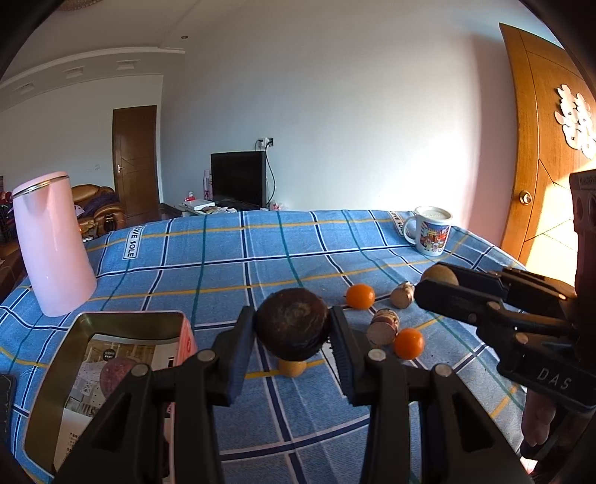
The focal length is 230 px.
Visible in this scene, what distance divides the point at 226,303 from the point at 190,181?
118.84 inches

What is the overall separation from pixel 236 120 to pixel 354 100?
1.215 meters

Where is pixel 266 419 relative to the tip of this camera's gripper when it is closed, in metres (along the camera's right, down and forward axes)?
(-0.021, 0.101, 0.021)

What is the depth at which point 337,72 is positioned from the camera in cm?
108.9

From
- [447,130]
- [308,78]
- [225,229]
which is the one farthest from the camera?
[308,78]

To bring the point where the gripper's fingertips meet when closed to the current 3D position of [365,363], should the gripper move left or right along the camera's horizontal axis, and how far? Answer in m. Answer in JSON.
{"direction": "right", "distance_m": 0.028}

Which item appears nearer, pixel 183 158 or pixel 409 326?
pixel 409 326

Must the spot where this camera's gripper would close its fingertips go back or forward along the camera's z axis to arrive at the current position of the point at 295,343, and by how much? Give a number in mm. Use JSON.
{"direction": "back", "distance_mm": 28}

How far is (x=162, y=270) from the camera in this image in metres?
0.356

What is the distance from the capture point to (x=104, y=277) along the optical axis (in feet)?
1.056

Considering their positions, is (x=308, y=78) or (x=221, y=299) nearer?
(x=221, y=299)

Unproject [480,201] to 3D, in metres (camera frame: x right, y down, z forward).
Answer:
(0.960, -0.269, 0.836)

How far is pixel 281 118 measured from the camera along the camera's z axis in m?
1.515

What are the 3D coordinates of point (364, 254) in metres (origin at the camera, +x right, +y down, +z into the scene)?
(0.150, -0.001, 0.452)

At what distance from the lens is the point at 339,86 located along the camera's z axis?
3.700ft

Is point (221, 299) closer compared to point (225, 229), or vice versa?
point (221, 299)

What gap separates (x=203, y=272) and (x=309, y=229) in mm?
233

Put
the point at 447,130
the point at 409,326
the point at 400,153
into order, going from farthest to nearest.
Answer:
the point at 400,153 > the point at 447,130 > the point at 409,326

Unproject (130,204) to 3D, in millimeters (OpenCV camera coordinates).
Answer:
(-2978, -934, 3378)

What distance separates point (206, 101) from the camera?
2.091 metres

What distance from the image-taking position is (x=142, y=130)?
3.048 metres

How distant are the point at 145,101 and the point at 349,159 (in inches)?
159.77

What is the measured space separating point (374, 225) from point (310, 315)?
18.07 inches

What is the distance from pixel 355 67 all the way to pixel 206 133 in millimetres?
1877

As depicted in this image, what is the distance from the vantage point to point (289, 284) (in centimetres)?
34.5

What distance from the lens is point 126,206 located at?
130.59 inches

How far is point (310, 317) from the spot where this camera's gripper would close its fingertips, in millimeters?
23
